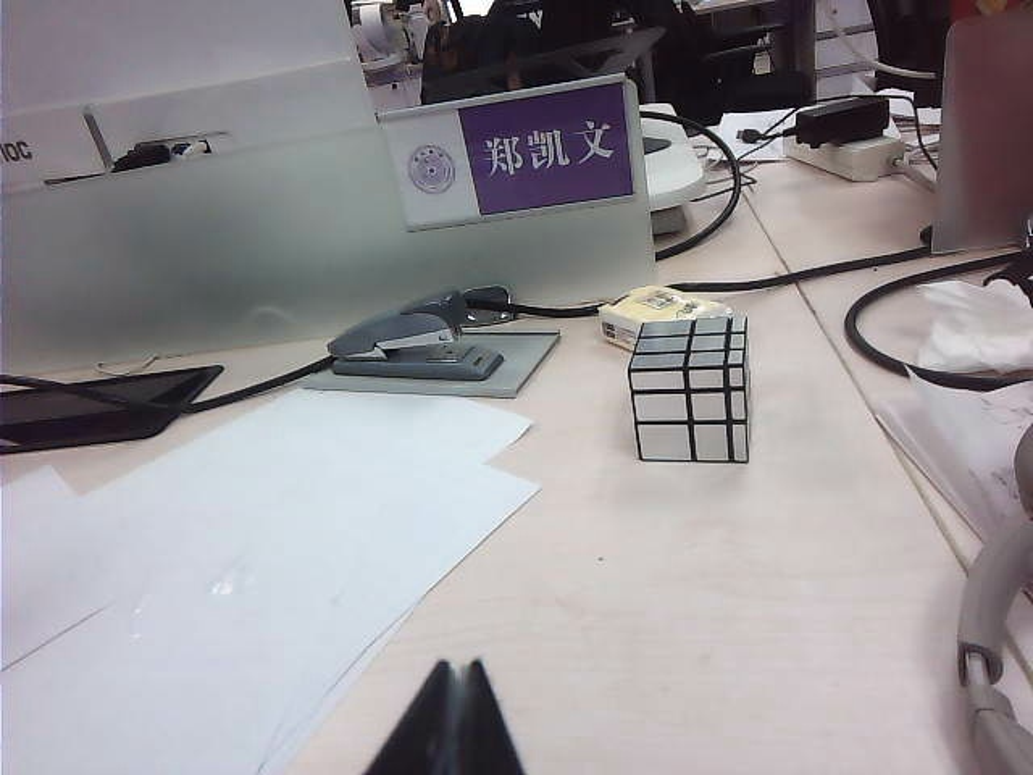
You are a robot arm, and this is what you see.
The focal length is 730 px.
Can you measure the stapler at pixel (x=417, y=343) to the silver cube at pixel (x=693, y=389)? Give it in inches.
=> Somewhere around 9 in.
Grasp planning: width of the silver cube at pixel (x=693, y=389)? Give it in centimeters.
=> 6 cm, roughly.
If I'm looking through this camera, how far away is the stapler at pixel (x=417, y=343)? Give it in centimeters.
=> Around 52 cm.
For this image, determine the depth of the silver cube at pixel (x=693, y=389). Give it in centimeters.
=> Roughly 37 cm from the viewpoint.
